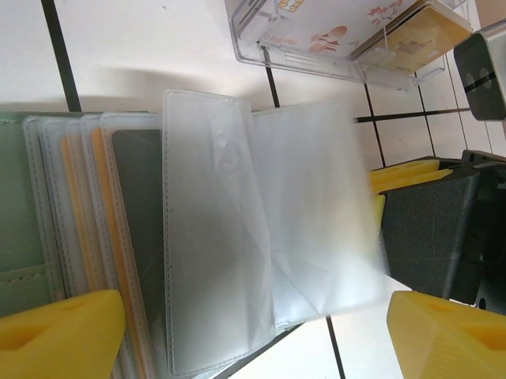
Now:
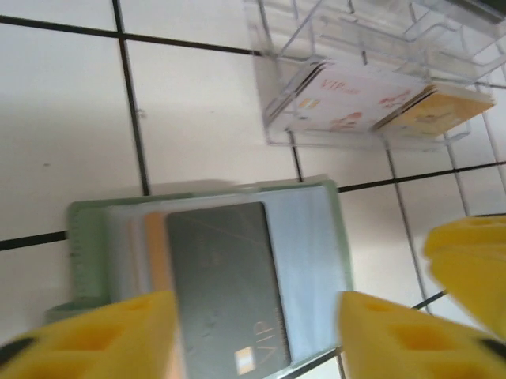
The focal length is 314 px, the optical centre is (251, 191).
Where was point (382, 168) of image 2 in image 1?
[360, 104]
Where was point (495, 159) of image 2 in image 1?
[456, 106]
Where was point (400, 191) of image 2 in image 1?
[378, 130]
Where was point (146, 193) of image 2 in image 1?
[74, 108]
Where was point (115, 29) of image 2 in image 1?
out of view
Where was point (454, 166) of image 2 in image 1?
[424, 109]
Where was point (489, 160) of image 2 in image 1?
[452, 106]
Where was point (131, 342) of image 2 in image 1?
on the gripper
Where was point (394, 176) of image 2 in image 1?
[372, 113]
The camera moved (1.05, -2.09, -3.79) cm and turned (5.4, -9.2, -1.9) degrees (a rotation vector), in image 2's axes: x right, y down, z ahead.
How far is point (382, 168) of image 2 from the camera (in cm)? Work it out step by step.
Match in image 1: (360, 104)
Lens distortion: small
Corrected for the turn = (360, 104) rotated by (-5.4, 9.2, 1.9) degrees = (420, 135)
Disparity in x = 420 - 382 = 38 px
Pixels from centre = 420 - 251 = 169 px
Depth = (focal length · move right - pixels from centre · move ahead) / disparity = (314 · 1.05 - 169 · (-3.79)) / 38 = (329.7 - (-640.51)) / 38 = 970.21 / 38 = 25.5 cm
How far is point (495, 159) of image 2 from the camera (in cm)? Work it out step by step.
Match in image 1: (456, 106)
Lens distortion: small
Corrected for the turn = (456, 106) rotated by (-5.4, 9.2, 1.9) degrees = (534, 137)
Disparity in x = 534 - 495 = 39 px
Pixels from centre = 534 - 251 = 283 px
Depth = (focal length · move right - pixels from centre · move ahead) / disparity = (314 · 1.05 - 283 · (-3.79)) / 39 = (329.7 - (-1072.57)) / 39 = 1402.27 / 39 = 36.0 cm
